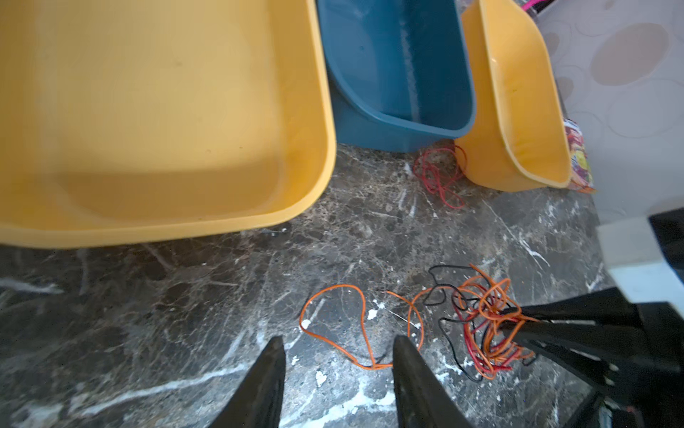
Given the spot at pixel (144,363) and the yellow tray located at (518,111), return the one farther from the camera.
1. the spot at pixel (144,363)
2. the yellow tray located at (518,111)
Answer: 2
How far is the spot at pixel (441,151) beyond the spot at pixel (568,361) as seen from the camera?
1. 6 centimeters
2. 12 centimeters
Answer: 2
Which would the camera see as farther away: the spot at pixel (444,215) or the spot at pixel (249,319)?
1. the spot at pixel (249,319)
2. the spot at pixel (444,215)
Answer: 2
